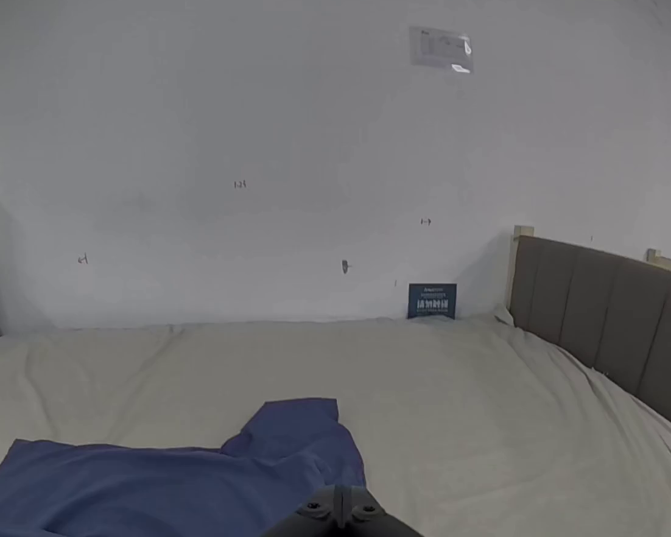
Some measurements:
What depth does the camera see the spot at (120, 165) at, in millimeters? 1062
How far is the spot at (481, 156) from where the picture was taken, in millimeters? 1128
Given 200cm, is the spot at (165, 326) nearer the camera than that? Yes
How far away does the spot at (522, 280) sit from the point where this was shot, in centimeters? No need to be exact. 103
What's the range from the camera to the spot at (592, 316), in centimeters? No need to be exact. 67
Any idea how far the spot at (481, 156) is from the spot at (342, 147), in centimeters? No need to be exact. 48
